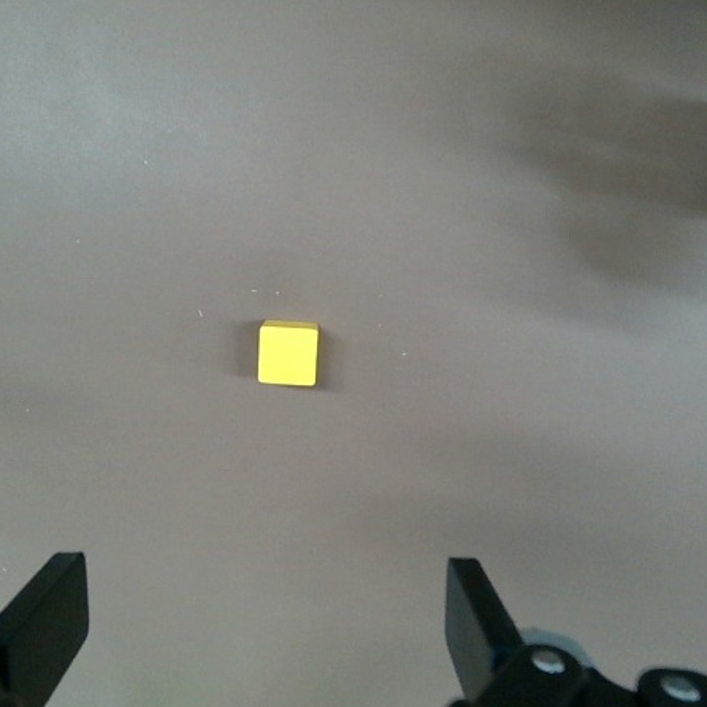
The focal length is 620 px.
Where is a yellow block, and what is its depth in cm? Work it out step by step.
Position in the image: (289, 343)
Edges: (286, 383), (289, 322)
Apparent span = sqrt((289 - 286)**2 + (383 - 322)**2) = 61 px
True span ~ 5.4 cm
Depth = focal length * true span / apparent span = 620 * 5.4 / 61 = 54.9 cm
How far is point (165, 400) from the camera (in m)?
0.587
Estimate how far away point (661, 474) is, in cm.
59.4
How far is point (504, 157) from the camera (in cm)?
54.5
